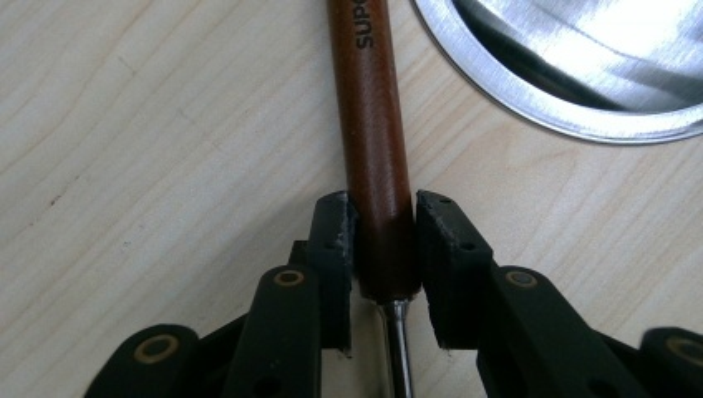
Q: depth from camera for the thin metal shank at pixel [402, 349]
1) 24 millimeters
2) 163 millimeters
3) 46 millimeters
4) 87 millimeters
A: 4) 87 millimeters
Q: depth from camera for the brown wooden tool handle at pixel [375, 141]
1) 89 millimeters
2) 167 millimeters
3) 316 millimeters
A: 1) 89 millimeters
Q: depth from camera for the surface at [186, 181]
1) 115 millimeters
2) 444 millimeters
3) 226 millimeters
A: 1) 115 millimeters
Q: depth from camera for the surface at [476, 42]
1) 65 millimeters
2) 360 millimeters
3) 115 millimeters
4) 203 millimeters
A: 3) 115 millimeters
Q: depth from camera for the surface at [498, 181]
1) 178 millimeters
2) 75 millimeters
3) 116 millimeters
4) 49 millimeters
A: 3) 116 millimeters
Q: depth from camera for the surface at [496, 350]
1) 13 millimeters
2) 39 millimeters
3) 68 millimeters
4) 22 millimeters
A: 3) 68 millimeters
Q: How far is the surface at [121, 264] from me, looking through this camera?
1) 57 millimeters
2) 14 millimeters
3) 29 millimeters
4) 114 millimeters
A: 4) 114 millimeters
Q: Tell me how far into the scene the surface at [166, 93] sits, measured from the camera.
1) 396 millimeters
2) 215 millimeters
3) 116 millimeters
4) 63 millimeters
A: 3) 116 millimeters
